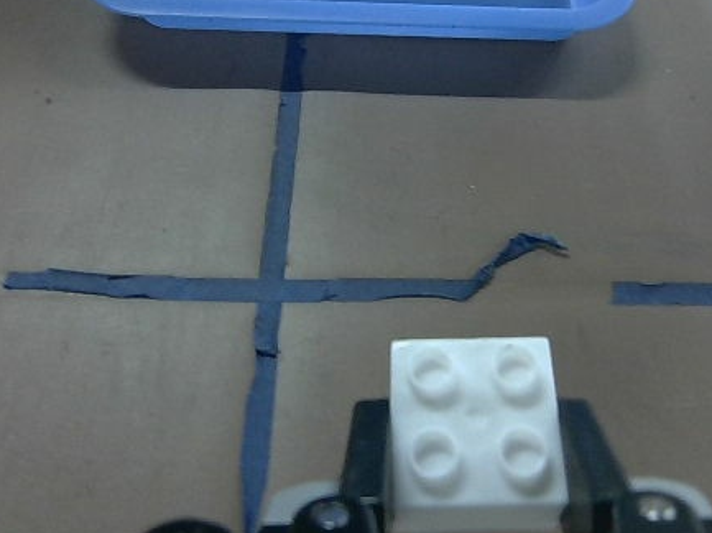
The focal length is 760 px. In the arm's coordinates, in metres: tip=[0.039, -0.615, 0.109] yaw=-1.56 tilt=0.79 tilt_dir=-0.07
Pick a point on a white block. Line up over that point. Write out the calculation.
White block: at (476, 443)
Spot straight below the gripper: (472, 448)
Gap right in the image: about -0.002 m
Gap up in the image: about -0.006 m
Image right, in the arm's axes = (cos(yaw), sin(yaw)) = (cos(-1.56), sin(-1.56)) = (0.011, -1.000)
Image up, in the arm's axes = (-sin(yaw), cos(yaw)) = (1.000, 0.011)
Move = gap right * image right + gap up * image up = -0.002 * (0.011, -1.000) + (-0.006) * (1.000, 0.011) = (-0.006, 0.002) m
Target = tip + move = (0.039, -0.615) + (-0.006, 0.002) = (0.033, -0.613) m
Length of the move = sqrt((-0.006)^2 + 0.002^2) = 0.006 m
Already lined up (within 0.02 m)? 0.006 < 0.02, so yes
